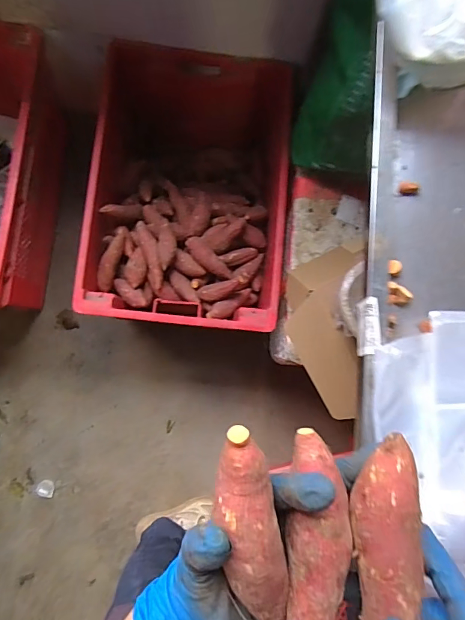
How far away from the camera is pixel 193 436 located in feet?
3.71

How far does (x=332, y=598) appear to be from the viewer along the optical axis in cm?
23.5

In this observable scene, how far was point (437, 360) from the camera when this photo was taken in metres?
0.35

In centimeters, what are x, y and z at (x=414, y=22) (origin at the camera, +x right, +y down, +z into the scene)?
(15.0, -23.7, 33.7)

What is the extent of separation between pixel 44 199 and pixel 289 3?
27.86 inches

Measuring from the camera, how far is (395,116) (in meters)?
0.39

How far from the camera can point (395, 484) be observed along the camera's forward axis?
0.23m

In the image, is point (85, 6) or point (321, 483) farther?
point (85, 6)

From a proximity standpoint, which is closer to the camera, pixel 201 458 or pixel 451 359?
pixel 451 359

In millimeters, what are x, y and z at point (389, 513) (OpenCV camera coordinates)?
(87, 113, 228)

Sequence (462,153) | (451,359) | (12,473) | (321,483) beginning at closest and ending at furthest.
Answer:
1. (321,483)
2. (451,359)
3. (462,153)
4. (12,473)

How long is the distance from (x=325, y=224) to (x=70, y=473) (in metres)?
0.89

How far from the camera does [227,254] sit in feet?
3.10

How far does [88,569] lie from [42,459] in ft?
0.98

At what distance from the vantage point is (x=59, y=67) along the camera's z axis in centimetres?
108.7

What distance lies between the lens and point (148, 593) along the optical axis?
0.28 meters

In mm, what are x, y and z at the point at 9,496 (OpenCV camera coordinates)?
(-568, 475, 1042)

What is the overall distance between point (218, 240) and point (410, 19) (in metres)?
0.62

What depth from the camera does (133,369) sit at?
1108 millimetres

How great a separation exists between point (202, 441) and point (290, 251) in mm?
589

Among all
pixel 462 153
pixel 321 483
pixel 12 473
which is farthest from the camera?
pixel 12 473

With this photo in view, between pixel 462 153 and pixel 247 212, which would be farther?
pixel 247 212

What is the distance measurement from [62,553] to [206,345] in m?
0.63
